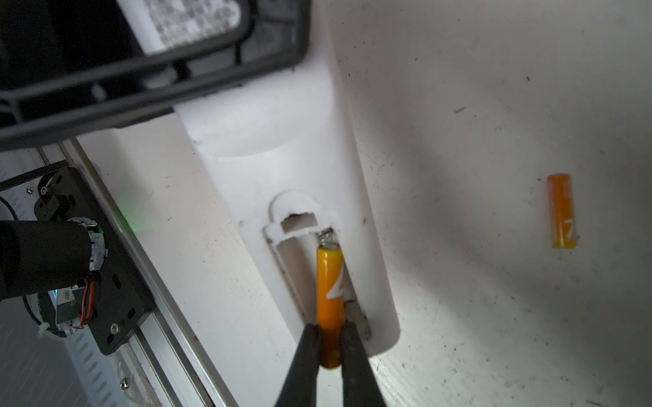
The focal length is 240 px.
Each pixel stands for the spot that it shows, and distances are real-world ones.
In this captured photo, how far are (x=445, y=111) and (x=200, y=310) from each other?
264 millimetres

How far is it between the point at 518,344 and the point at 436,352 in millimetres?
51

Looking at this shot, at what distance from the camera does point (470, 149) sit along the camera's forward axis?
0.17m

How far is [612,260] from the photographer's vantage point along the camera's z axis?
0.14 meters

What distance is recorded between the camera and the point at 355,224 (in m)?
0.08

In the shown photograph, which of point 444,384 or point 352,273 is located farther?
point 444,384

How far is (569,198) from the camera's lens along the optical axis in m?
0.14

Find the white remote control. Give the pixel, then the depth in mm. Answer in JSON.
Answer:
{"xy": [285, 166], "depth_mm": 71}

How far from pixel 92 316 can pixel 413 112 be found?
1.155 ft

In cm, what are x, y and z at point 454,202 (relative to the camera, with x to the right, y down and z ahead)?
(9.2, -0.1, 16.9)

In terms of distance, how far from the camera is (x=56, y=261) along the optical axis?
21.9 cm

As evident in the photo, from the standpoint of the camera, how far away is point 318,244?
0.09 m

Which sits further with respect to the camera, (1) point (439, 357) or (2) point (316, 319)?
(1) point (439, 357)

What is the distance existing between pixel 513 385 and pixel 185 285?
0.882 feet

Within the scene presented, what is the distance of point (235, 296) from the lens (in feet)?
0.71

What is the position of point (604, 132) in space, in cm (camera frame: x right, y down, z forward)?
(17.8, -4.3, 14.7)

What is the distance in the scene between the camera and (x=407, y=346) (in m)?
0.17

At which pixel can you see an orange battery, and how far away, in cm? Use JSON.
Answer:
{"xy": [329, 284], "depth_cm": 8.5}

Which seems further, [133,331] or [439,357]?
[133,331]
